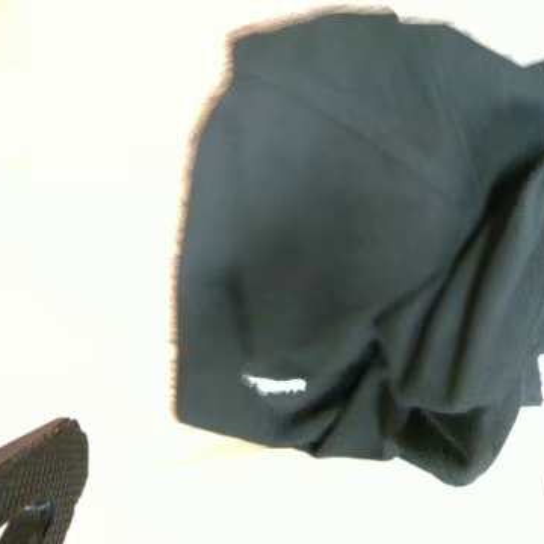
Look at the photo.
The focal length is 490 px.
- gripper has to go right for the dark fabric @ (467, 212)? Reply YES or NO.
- YES.
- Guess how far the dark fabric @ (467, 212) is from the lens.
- 24.2 cm.
